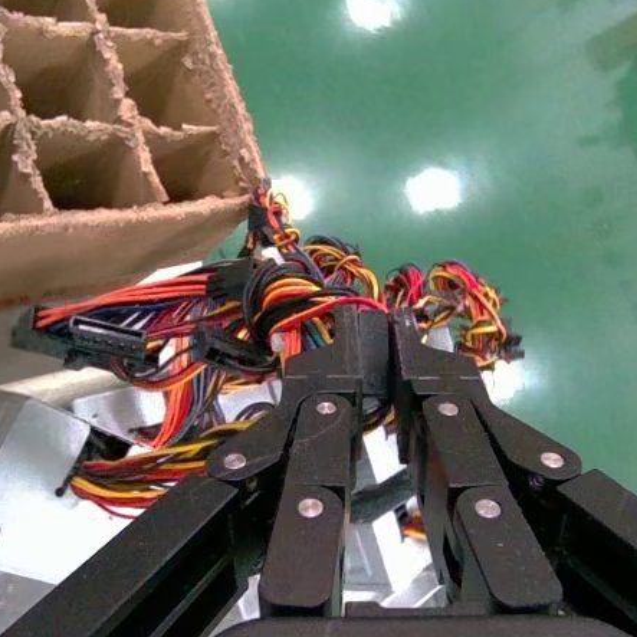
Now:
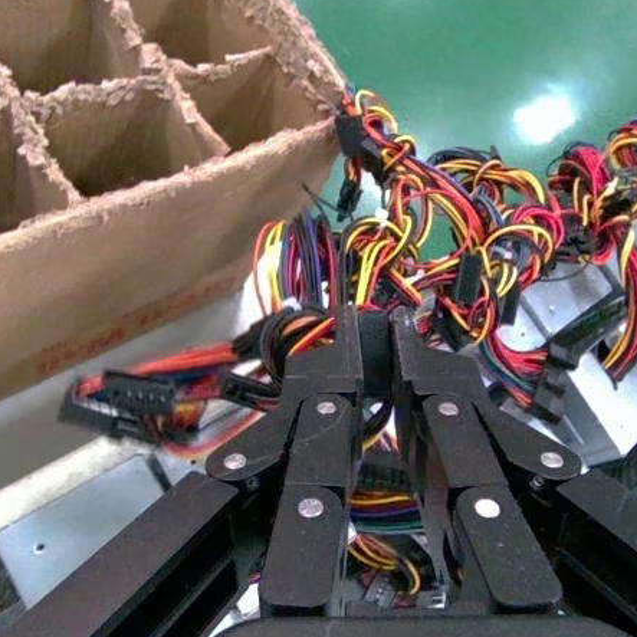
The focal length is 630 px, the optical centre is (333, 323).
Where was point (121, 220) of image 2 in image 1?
[79, 233]
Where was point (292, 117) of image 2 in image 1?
[216, 182]
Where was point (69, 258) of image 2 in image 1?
[30, 247]
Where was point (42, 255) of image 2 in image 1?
[15, 242]
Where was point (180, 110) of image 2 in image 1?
[139, 158]
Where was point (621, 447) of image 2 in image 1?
[379, 479]
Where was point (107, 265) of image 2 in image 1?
[51, 256]
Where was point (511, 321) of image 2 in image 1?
hidden
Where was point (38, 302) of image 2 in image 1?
out of view
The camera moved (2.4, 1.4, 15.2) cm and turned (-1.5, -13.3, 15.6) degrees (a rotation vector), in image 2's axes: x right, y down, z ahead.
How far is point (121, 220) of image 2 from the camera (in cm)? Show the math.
In image 1: (79, 233)
Lens distortion: small
With the camera's turn undone = (79, 233) rotated by (1.5, 13.3, -15.6) degrees = (219, 271)
Disparity in x = 219 − 121 = 98 px
Pixels from centre = 219 − 333 = -114 px
Depth = (focal length × move right − pixels from centre × move ahead) ÷ disparity = (630 × 2.4 − (-114) × 15.2) ÷ 98 = (1512 − (-1732.8)) ÷ 98 = 3244.8 ÷ 98 = 33.1 cm
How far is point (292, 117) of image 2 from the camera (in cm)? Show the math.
In image 1: (216, 182)
Lens distortion: small
With the camera's turn undone = (216, 182) rotated by (1.5, 13.3, -15.6) degrees = (326, 185)
Disparity in y = 185 − 117 = 68 px
Pixels from centre = 185 − 323 = -138 px
Depth = (focal length × move down − pixels from centre × move ahead) ÷ disparity = (630 × 1.4 − (-138) × 15.2) ÷ 68 = (882 − (-2097.6)) ÷ 68 = 2979.6 ÷ 68 = 43.8 cm
